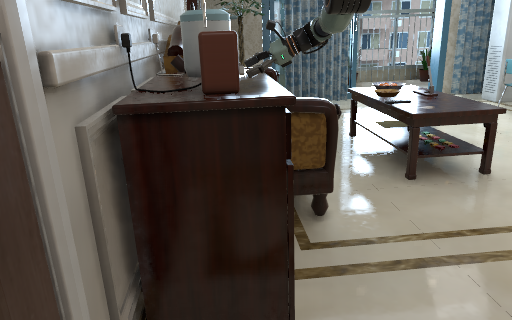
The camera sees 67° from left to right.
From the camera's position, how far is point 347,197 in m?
2.34

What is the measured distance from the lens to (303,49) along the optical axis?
118.3 centimetres

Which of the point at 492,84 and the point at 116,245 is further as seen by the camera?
the point at 492,84

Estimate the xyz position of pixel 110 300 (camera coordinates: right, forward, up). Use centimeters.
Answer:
(-34.1, 91.3, -32.9)

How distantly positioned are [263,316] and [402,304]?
1.853ft

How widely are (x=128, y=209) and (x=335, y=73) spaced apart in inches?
181.25

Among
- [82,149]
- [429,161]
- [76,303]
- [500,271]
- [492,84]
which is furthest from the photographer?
[492,84]

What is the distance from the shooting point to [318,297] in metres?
1.47

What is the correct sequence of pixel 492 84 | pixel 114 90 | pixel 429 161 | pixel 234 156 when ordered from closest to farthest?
pixel 234 156, pixel 114 90, pixel 429 161, pixel 492 84

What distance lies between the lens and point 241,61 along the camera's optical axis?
4.74 m

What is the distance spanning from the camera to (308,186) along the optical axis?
201.2 centimetres

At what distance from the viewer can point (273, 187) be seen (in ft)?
3.45

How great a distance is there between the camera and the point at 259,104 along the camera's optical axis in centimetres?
95.9

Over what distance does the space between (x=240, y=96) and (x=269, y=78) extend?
0.40m

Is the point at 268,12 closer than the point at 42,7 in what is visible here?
No

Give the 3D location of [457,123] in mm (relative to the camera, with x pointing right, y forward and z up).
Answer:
(1283, 2480, 232)

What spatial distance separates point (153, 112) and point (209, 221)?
331 millimetres

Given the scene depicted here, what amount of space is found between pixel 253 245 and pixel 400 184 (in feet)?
5.54

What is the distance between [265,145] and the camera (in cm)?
101.3

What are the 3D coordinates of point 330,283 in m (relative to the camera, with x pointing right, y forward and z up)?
(0.296, 1.548, -0.491)

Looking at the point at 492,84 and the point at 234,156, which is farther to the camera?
the point at 492,84

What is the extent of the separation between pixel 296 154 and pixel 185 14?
863 millimetres

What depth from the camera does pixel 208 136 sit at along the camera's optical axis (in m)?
0.99
